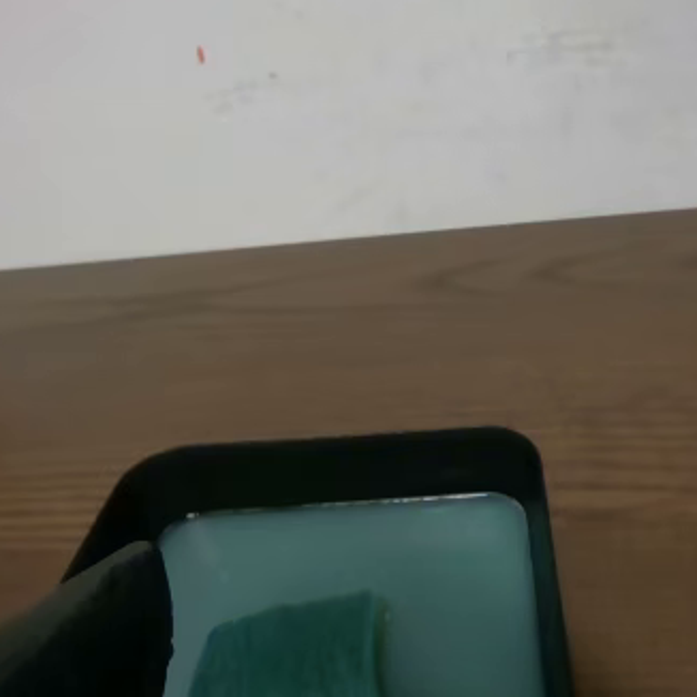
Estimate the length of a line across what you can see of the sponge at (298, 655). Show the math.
True size ≈ 6.4 cm
Endpoints: (202, 655), (381, 655)
Size in pixels = 381 - 202 = 179 px
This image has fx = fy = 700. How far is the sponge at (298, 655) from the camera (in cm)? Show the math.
Distance from the camera = focal length × true size / size in pixels = 700 × 6.4 / 179 = 25.0 cm
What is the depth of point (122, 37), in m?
0.53
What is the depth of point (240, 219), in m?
0.61
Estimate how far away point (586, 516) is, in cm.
32.1
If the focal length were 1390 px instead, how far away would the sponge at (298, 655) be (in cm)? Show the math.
Distance from the camera = focal length × true size / size in pixels = 1390 × 6.4 / 179 = 49.7 cm
